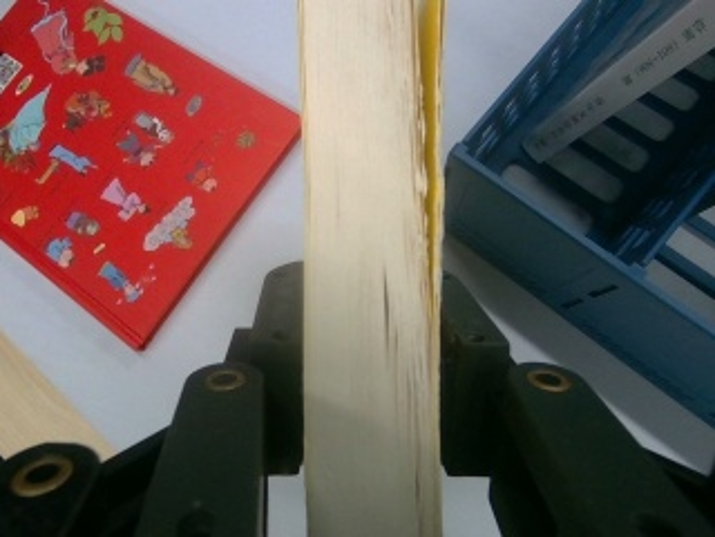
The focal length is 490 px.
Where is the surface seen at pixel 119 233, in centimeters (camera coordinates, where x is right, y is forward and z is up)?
(-15.0, 29.2, 2.2)

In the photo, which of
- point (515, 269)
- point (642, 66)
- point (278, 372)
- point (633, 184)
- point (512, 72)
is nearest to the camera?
point (278, 372)

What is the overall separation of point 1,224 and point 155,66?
0.484 ft

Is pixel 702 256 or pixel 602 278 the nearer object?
pixel 602 278

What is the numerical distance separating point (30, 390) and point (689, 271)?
405 mm

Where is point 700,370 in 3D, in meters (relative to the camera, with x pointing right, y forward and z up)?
(0.143, 0.217, -0.043)

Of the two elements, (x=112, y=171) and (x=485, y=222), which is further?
(x=112, y=171)

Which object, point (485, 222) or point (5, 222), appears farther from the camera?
point (5, 222)

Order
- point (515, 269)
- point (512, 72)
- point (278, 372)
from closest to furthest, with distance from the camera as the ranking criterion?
1. point (278, 372)
2. point (515, 269)
3. point (512, 72)

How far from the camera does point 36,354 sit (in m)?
0.29

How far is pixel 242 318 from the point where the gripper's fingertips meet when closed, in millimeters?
188

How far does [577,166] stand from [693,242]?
0.07m

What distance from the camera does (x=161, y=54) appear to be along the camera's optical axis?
31.7 centimetres

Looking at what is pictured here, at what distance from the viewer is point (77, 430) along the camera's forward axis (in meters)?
0.30

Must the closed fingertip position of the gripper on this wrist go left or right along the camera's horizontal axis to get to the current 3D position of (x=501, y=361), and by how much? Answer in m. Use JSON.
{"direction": "right", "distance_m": 0.024}

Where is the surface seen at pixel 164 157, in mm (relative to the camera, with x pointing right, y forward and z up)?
(-124, 301, 71)

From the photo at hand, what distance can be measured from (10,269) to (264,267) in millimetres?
175

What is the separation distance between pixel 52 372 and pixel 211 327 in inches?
4.18

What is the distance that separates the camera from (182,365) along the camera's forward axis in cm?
28.3

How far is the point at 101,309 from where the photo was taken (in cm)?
28.3

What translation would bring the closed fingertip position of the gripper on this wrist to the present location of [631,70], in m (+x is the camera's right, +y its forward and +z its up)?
(0.108, 0.087, 0.084)

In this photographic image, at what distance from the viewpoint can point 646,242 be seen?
0.677ft

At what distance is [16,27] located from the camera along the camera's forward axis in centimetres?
33.0

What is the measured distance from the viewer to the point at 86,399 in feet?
0.92

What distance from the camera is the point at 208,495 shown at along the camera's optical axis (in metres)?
0.05

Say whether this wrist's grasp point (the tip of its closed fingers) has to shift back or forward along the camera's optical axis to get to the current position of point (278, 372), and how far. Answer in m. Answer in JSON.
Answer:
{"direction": "back", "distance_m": 0.039}

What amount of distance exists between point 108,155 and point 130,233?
58 mm
